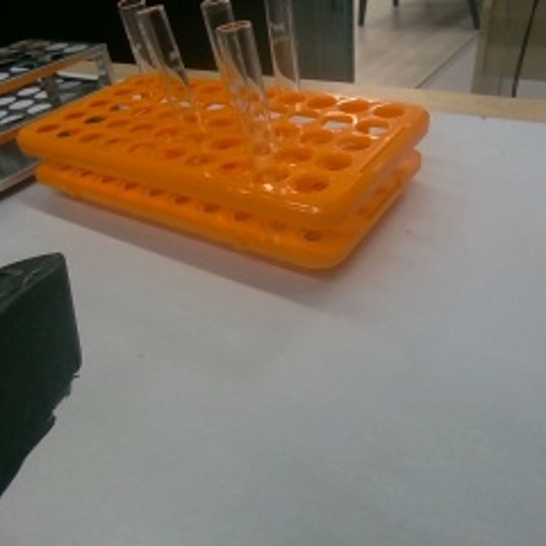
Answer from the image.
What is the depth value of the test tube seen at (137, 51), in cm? Roughly 29.0 cm from the viewpoint.
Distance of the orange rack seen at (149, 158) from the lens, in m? 0.273 m.
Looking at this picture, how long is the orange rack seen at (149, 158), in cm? Somewhere around 24.2 cm.
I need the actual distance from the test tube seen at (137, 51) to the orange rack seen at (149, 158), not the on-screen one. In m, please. About 0.071 m.
